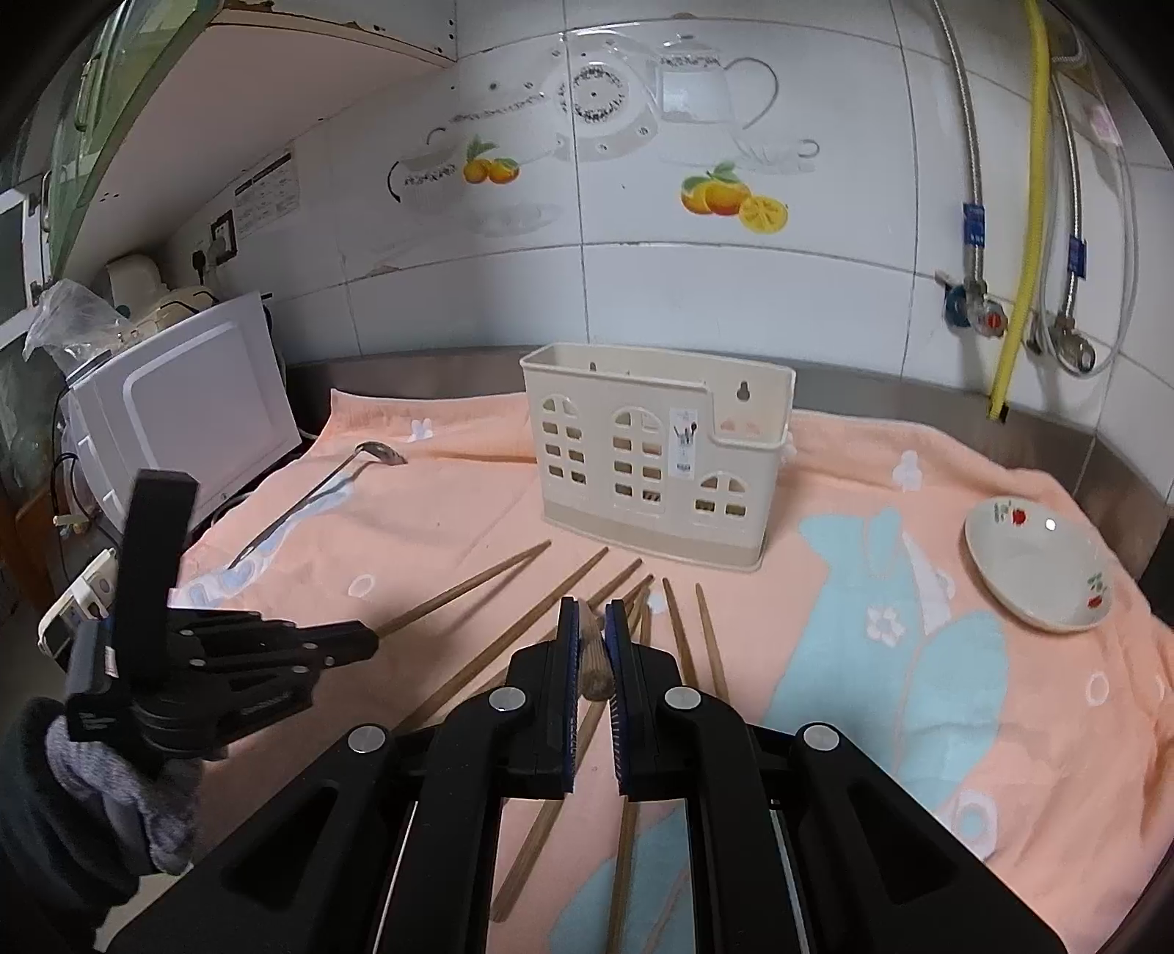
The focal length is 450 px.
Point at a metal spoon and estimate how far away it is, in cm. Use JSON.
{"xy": [381, 452], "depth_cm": 47.1}
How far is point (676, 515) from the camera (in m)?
0.33
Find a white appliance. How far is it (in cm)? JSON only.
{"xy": [202, 409], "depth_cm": 39.8}
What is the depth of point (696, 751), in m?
0.07
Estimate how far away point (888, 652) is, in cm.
24.4
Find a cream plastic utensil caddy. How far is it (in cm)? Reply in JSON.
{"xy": [658, 448], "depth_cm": 30.0}
